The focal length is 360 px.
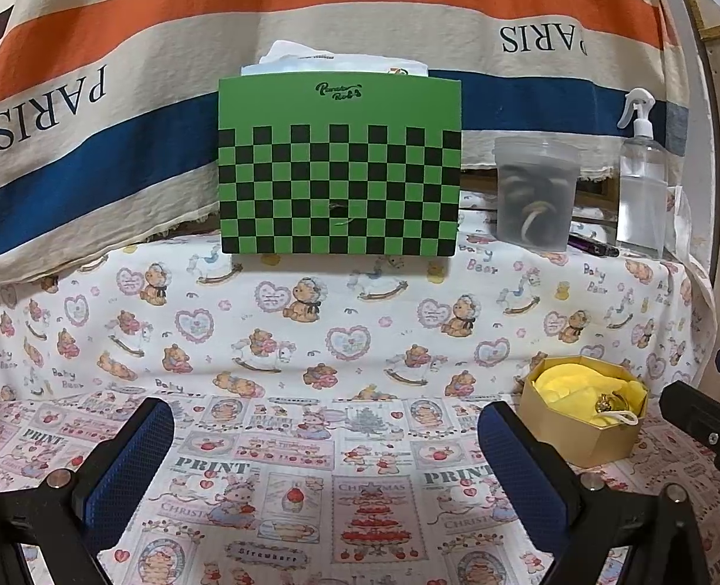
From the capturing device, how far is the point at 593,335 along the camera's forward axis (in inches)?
12.52

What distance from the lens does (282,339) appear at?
29.2 cm

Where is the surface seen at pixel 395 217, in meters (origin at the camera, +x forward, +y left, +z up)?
(0.250, -0.025, 0.052)

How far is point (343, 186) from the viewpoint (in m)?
0.24

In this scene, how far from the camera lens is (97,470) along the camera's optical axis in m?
0.06

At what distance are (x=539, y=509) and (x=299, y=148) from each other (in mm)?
236

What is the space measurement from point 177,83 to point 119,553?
1.128ft

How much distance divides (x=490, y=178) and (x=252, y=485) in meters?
0.39

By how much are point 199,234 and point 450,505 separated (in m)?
0.31

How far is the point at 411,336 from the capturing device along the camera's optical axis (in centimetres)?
29.9

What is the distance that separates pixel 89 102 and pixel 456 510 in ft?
1.37

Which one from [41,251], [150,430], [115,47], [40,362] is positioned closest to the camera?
[150,430]

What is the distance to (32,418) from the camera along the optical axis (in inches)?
8.62

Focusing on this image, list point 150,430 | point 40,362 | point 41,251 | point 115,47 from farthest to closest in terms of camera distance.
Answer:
point 40,362 → point 41,251 → point 115,47 → point 150,430

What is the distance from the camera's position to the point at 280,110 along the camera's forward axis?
21.9 cm

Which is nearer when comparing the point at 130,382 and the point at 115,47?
the point at 115,47

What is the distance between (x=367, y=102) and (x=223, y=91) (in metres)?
0.10

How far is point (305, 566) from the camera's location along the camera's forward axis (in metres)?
0.15

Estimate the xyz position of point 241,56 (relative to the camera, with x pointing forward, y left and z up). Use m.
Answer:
(0.274, 0.105, 0.225)

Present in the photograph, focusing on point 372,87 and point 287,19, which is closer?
point 372,87

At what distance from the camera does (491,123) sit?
35.2 cm

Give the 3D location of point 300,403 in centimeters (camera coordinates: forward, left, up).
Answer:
(30.6, 5.2, -9.9)
